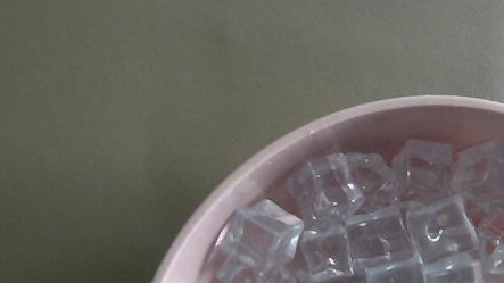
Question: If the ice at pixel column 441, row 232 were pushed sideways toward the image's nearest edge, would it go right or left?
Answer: Right

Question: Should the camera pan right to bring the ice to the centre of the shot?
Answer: Yes

